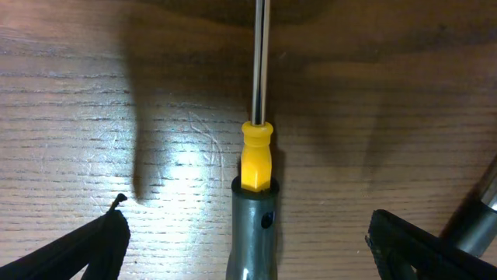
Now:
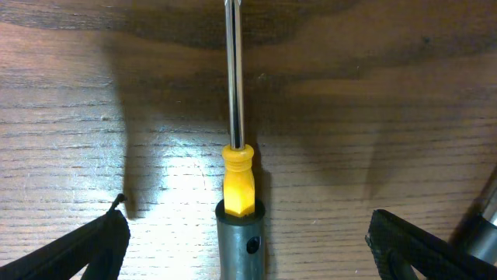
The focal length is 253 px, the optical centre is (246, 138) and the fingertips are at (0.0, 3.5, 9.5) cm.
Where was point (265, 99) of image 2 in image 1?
[284, 79]
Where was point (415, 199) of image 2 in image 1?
[419, 183]
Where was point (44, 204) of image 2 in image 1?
[60, 176]
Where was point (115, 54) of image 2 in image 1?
[141, 26]
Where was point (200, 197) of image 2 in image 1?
[215, 174]
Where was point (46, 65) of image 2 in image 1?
[72, 34]
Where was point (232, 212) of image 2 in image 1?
[249, 186]
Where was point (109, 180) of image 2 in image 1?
[126, 153]
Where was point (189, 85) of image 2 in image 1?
[212, 60]
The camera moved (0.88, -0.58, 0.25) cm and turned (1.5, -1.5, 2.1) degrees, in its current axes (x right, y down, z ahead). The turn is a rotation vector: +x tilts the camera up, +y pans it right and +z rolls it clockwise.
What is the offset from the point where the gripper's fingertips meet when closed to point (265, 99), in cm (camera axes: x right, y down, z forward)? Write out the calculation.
In image 1: (284, 79)
Lens distortion: small
Corrected for the turn = (284, 79) rotated by (-1.5, 1.5, -2.1) degrees = (288, 84)
Disparity in x = 288 - 265 = 23 px
Pixels from centre = 288 - 246 = 42 px
Depth = (focal length · move right - pixels from centre · move ahead) / disparity = (253 · 0.88 - 42 · 0.25) / 23 = (222.64 - 10.5) / 23 = 212.14 / 23 = 9.2 cm
Right of the camera = (x - centre x) · depth / focal length = (265 - 246) · 9.2 / 253 = 0.7 cm
Down from the camera = (y - centre y) · depth / focal length = (99 - 138) · 9.2 / 253 = -1.4 cm
From the fingertips = (right, down, depth) - fingertips = (0.7, -1.4, 9.2) - (0.0, 3.5, 9.5) = (0.7, -4.9, -0.3) cm
Between the fingers? no
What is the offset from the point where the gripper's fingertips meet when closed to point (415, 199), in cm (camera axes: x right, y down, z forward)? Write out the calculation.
In image 1: (419, 183)
Lens distortion: small
Corrected for the turn = (419, 183) rotated by (-1.5, 1.5, -2.1) degrees = (431, 184)
Disparity in x = 431 - 415 = 16 px
Pixels from centre = 431 - 246 = 185 px
Depth = (focal length · move right - pixels from centre · move ahead) / disparity = (253 · 0.88 - 185 · 0.25) / 16 = (222.64 - 46.25) / 16 = 176.39 / 16 = 11.0 cm
Right of the camera = (x - centre x) · depth / focal length = (415 - 246) · 11.0 / 253 = 7.3 cm
Down from the camera = (y - centre y) · depth / focal length = (199 - 138) · 11.0 / 253 = 2.7 cm
From the fingertips = (right, down, depth) - fingertips = (7.3, 2.7, 11.0) - (0.0, 3.5, 9.5) = (7.3, -0.8, 1.5) cm
Between the fingers? no
